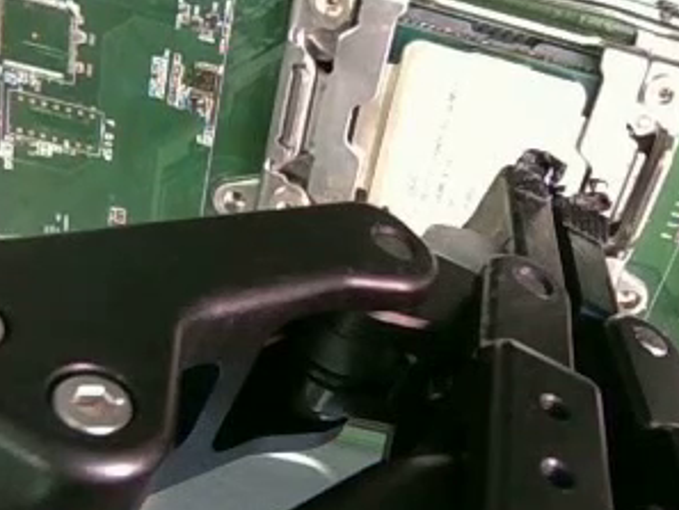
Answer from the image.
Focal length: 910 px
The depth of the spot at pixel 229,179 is 8.1 inches.
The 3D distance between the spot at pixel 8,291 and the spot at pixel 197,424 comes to 1.0 inches.
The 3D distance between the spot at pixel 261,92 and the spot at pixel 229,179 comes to 0.9 inches.
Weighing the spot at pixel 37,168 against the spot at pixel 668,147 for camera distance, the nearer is the spot at pixel 668,147.
